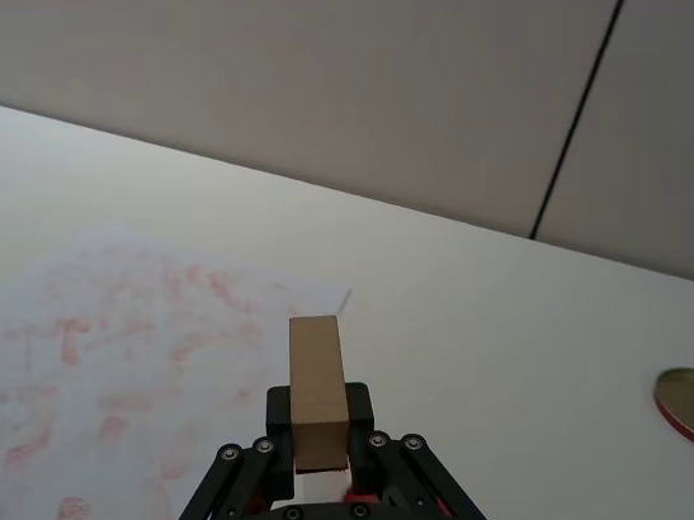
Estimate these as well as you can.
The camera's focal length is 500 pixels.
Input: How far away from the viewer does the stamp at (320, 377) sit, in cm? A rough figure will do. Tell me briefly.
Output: In camera coordinates, the stamp at (320, 377) has a depth of 16 centimeters.
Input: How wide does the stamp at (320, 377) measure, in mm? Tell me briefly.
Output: For the stamp at (320, 377), the width is 17 millimeters.
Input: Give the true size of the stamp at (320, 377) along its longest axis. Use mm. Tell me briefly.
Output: The estimated length of the stamp at (320, 377) is 50 millimeters.
